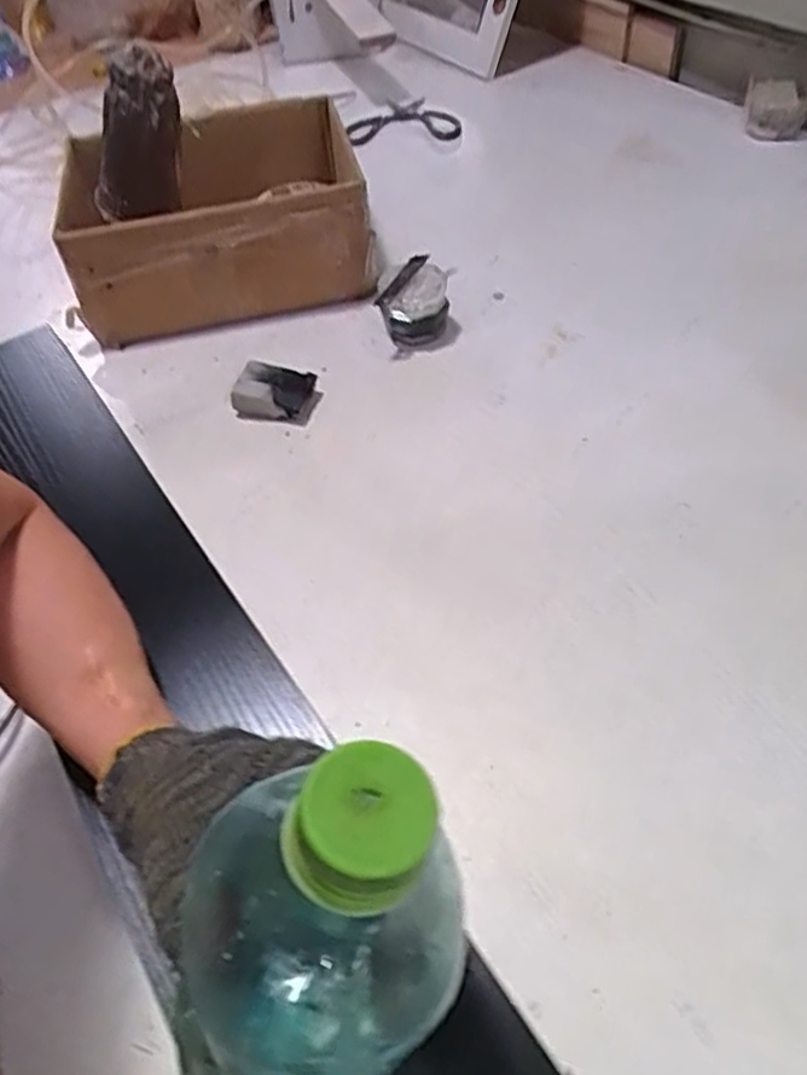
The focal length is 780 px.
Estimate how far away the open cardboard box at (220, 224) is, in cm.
94.3
